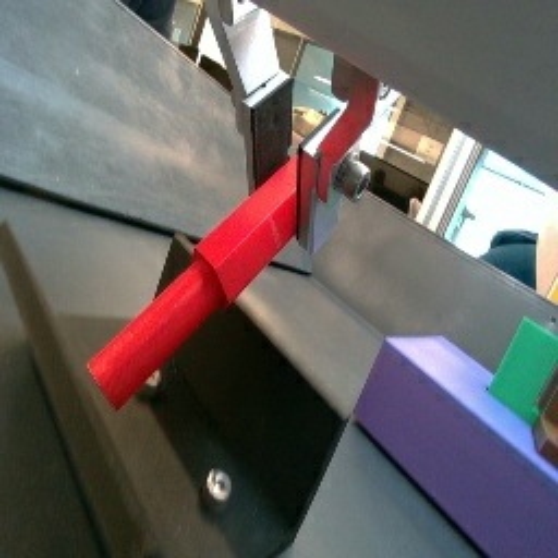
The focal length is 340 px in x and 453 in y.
Q: Would pixel (253, 437) be more than 13 in from the camera in this shot? Answer yes or no.
A: no
Q: I want to know how far pixel (240, 101) is from the camera. Report lengths in inches.
A: 5 in
Q: What's the straight distance from pixel (238, 245) over to pixel (378, 175) (inches)?
A: 100 in
Q: Where along the depth axis is pixel (238, 245), counting from the camera (inches)?
A: 5 in
Q: Does pixel (171, 295) appear deeper in the image than pixel (378, 175)? Answer yes or no.
A: no
